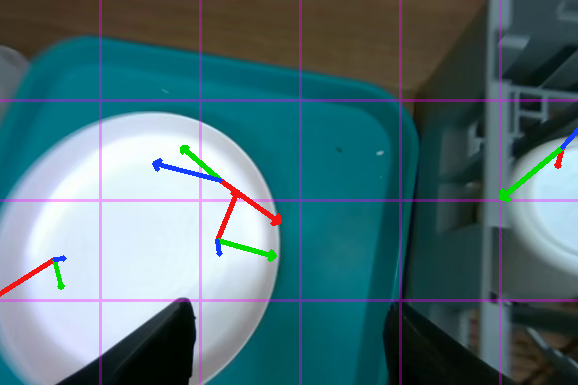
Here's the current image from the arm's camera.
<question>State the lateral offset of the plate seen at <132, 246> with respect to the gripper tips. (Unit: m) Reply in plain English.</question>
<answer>Compared with the fingertips, the plate seen at <132, 246> sits off to the side by 0.11 m to the left.</answer>
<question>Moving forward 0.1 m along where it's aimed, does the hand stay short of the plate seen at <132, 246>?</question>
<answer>Yes</answer>
